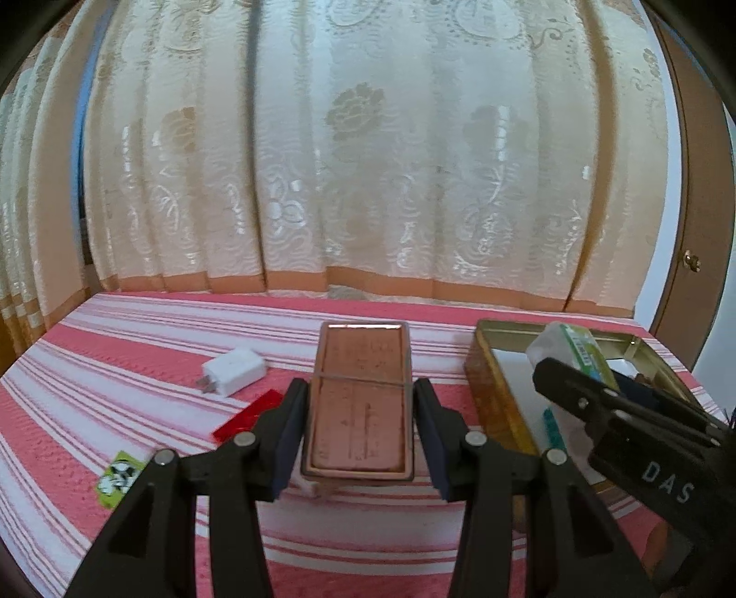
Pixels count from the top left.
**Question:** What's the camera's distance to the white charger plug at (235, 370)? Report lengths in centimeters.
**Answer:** 22 cm

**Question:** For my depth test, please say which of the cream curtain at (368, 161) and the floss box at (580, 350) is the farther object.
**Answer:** the cream curtain

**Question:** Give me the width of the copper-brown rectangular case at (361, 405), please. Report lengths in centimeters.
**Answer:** 4 cm

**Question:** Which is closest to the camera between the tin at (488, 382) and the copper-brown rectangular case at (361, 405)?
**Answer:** the copper-brown rectangular case

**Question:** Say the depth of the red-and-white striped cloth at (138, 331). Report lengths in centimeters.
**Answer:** 29 cm

